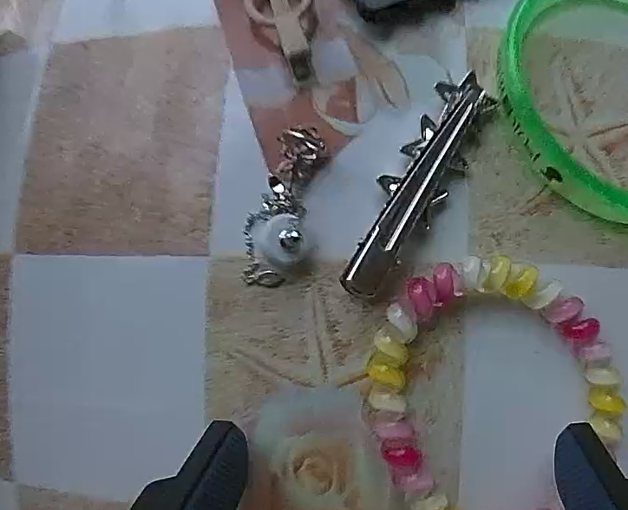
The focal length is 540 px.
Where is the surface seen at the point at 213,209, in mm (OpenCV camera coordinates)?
(-26, -12, 136)

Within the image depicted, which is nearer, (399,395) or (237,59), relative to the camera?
(399,395)

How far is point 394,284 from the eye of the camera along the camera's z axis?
128 millimetres

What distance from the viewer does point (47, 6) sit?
15.2 centimetres

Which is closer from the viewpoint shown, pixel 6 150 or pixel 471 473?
pixel 471 473

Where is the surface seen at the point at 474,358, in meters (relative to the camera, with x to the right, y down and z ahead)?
(0.039, 0.025, 0.124)

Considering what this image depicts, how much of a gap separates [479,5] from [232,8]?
7.0cm

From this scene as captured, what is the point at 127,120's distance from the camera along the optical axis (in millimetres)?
142

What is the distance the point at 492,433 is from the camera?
4.74 inches

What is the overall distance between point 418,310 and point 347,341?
0.019 metres

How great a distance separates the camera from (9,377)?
13.6 centimetres

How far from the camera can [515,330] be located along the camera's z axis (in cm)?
12.3

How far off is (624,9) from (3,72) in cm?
19.8

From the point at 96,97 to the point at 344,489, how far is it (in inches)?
5.02

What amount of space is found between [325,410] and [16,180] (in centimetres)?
11.2

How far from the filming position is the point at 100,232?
0.138 m

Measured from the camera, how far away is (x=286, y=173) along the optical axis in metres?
0.135

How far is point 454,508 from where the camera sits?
0.384 ft

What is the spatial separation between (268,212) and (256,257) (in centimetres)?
1.1

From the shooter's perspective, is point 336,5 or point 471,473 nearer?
point 471,473

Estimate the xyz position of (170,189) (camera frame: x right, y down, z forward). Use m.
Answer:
(-0.038, -0.017, 0.138)
